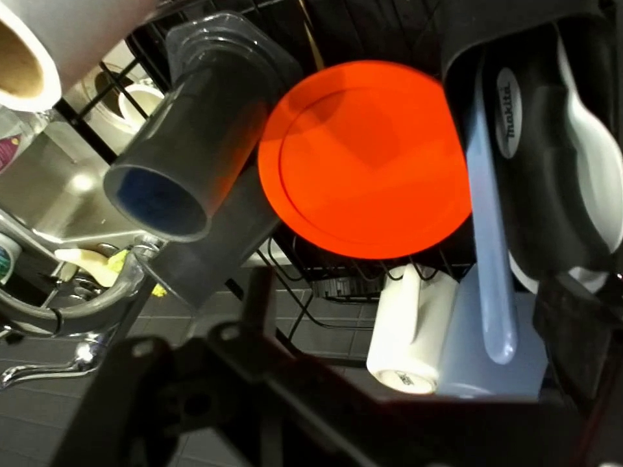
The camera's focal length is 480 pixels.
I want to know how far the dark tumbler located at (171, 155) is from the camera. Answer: around 25.9 centimeters
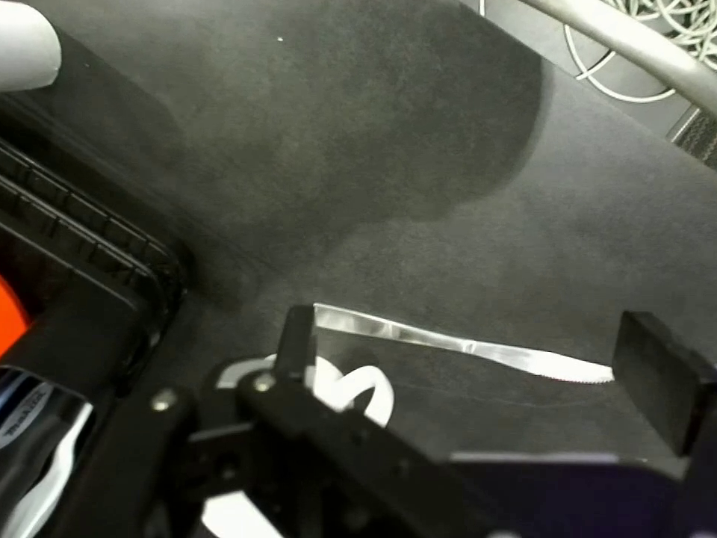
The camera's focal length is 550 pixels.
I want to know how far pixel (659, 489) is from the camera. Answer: around 8.6 centimeters
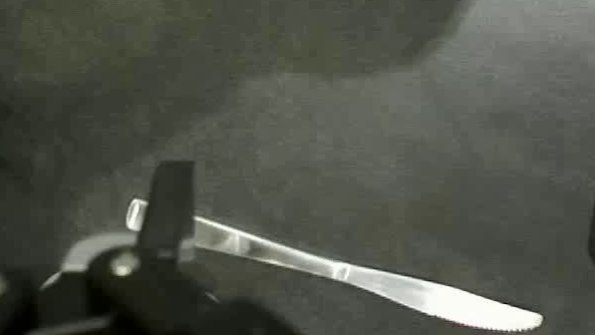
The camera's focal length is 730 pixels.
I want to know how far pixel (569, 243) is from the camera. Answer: around 37.4 centimeters
